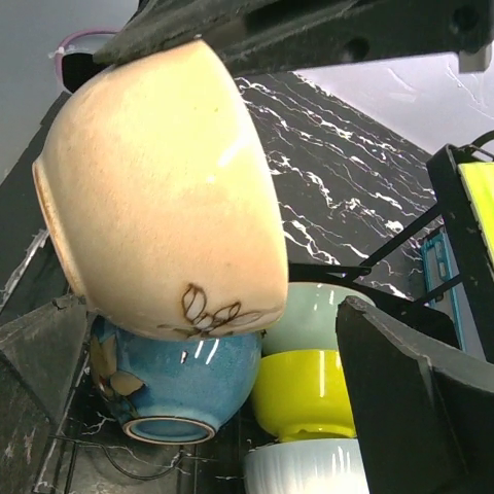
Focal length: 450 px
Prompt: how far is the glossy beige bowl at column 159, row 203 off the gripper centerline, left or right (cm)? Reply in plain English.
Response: The TCP must translate sideways to align with the glossy beige bowl at column 159, row 203, by 1.2 cm left.

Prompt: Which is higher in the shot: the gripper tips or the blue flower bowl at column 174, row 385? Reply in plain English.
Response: In the shot, the gripper tips appear higher than the blue flower bowl at column 174, row 385.

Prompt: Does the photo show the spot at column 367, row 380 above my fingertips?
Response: Nope.

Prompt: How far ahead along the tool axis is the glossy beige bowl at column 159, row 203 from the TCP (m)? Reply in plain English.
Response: The approach depth from the fingertips to the glossy beige bowl at column 159, row 203 is about 0.008 m.

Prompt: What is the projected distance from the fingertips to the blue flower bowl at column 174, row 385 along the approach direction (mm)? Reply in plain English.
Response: For the fingertips to be even with the blue flower bowl at column 174, row 385, the arm must advance 27 mm.

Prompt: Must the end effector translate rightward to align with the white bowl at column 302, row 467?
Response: yep

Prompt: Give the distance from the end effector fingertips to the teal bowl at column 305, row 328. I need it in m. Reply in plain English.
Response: The teal bowl at column 305, row 328 lies roughly 0.221 m from the fingertips.

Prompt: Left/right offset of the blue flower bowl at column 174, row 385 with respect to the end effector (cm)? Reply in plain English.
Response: The side offset from the fingertips to the blue flower bowl at column 174, row 385 works out to 2.6 cm left.

